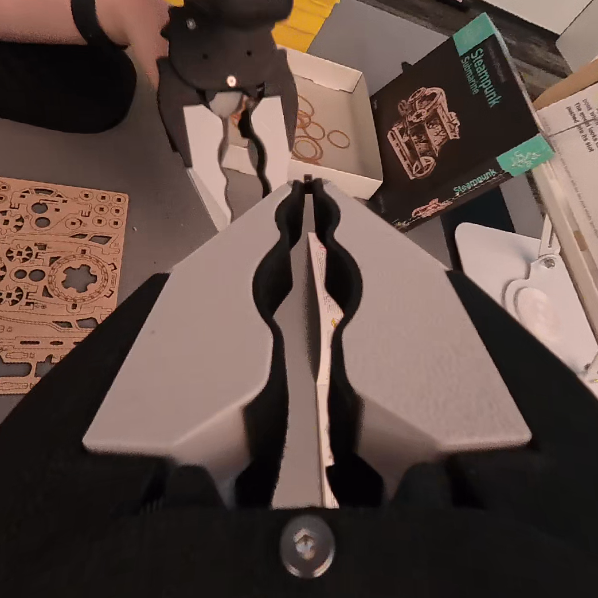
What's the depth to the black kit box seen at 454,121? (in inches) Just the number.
16.9
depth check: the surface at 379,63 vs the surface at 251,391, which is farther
surface at 379,63
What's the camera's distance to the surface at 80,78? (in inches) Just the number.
15.8
